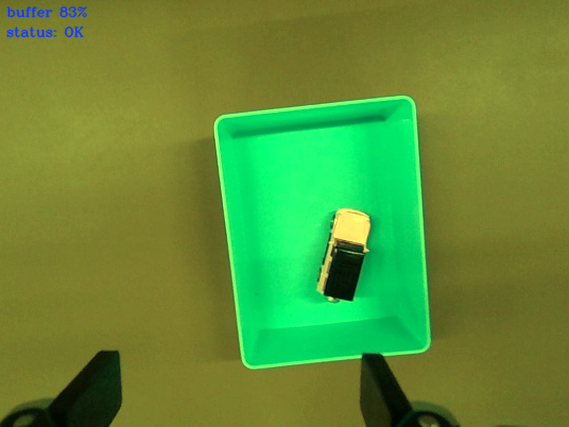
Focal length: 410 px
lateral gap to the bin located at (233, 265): Left: 0.03 m.
